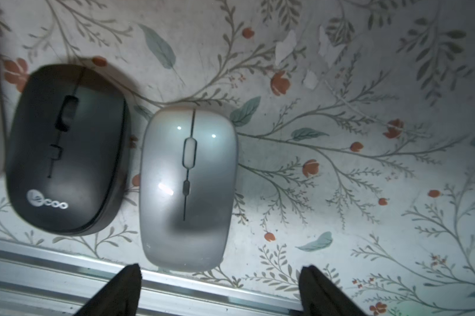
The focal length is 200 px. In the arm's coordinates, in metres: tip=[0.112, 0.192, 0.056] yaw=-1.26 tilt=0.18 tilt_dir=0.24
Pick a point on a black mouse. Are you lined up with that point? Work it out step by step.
Black mouse: pixel (67, 154)
Spot straight below the gripper: (223, 230)
Gap right in the image ≈ -0.087 m
Gap up in the image ≈ 0.048 m
Image right, in the arm's axes = (cos(yaw), sin(yaw)) = (cos(-1.26), sin(-1.26)) = (0.306, -0.952)
Image up, in the arm's axes = (-sin(yaw), cos(yaw)) = (0.952, 0.306)
Move = gap right × image right + gap up × image up = -0.087 × (0.306, -0.952) + 0.048 × (0.952, 0.306) = (0.019, 0.098) m
Goal = tip + move = (0.112, 0.192) + (0.019, 0.098) = (0.131, 0.290) m
Length of the move = √(0.019² + 0.098²) = 0.100 m
Lined up (within 0.02 m)? 0.100 ≥ 0.02, so no
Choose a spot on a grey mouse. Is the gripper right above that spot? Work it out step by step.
Grey mouse: pixel (189, 154)
Spot straight below the gripper: (223, 230)
Gap right in the image ≈ -0.020 m
Gap up in the image ≈ 0.048 m
Image right, in the arm's axes = (cos(yaw), sin(yaw)) = (cos(-1.26), sin(-1.26)) = (0.306, -0.952)
Image up, in the arm's axes = (-sin(yaw), cos(yaw)) = (0.952, 0.306)
Move = gap right × image right + gap up × image up = -0.020 × (0.306, -0.952) + 0.048 × (0.952, 0.306) = (0.040, 0.034) m
Goal = tip + move = (0.112, 0.192) + (0.040, 0.034) = (0.152, 0.226) m
Length of the move = √(0.040² + 0.034²) = 0.052 m
Lined up (within 0.02 m)? 0.052 ≥ 0.02, so no
